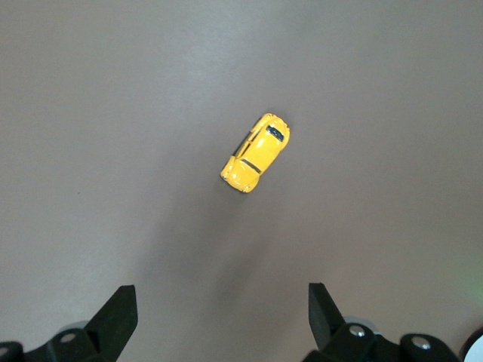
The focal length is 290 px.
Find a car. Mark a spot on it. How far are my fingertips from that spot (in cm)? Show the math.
Where the fingertips would meet: pixel (224, 288), depth ≈ 16.4 cm
Car: pixel (256, 152), depth ≈ 36.4 cm
Forward = object depth − fingertip depth = 36.4 − 16.4 = 20.0 cm
Right of the fingertips ≈ 2.7 cm
Down from the fingertips ≈ -9.6 cm
Total distance = √(forward² + right² + down²) = √(20.0² + 2.7² + (-9.6)²) = 22.3 cm
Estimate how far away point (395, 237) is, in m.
0.444
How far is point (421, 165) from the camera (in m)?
0.422
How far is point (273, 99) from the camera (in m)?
0.381
